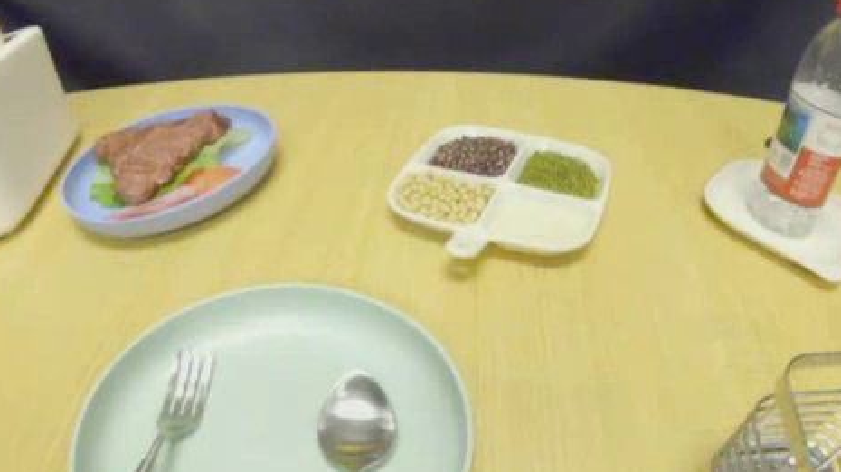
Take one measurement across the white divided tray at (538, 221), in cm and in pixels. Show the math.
Real size ≈ 16.2 cm
Opposite edges: (395, 176), (601, 217)
Size in pixels = sqrt((601 - 395)^2 + (217 - 176)^2) = 210 px
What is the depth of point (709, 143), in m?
0.519
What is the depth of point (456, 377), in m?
0.281
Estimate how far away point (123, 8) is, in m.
0.680
